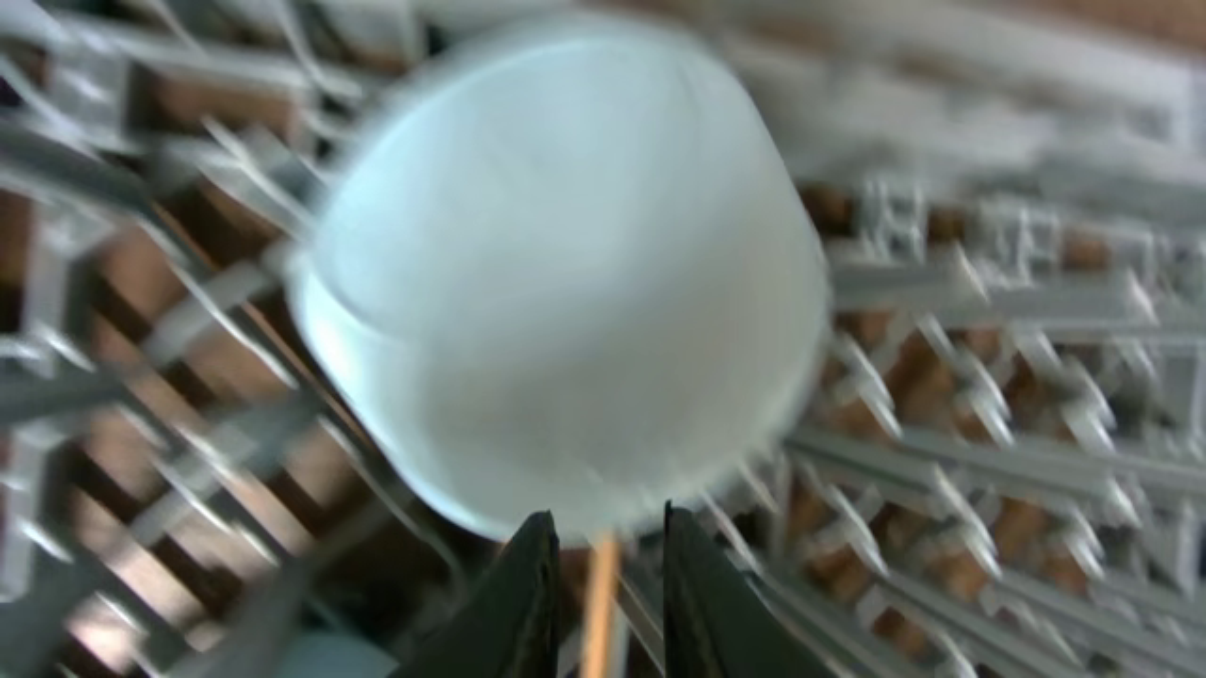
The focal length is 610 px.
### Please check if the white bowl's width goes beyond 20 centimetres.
No

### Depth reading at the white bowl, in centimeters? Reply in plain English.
It's 11.7 centimetres away.

